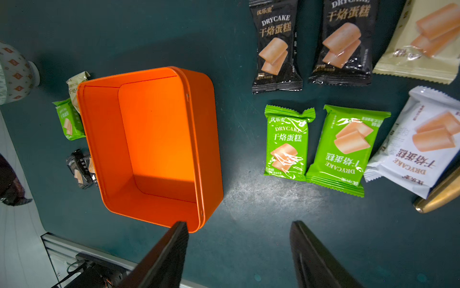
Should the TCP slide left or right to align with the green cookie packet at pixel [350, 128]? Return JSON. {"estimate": "right"}
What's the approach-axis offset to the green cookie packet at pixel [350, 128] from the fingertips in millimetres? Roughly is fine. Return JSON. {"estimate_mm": 84}
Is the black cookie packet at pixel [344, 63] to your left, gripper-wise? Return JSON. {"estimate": false}
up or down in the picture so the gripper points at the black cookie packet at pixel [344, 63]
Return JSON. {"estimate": "up"}
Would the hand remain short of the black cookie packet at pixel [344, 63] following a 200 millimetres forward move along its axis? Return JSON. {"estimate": false}
